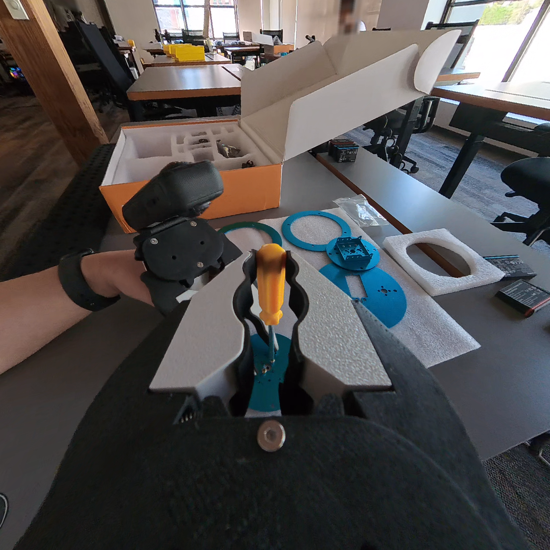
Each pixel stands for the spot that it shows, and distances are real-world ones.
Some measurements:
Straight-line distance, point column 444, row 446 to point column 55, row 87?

Somewhere around 2.86 m.

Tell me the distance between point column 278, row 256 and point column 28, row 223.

Roughly 2.43 m.

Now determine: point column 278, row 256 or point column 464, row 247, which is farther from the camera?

Point column 464, row 247 lies farther out.

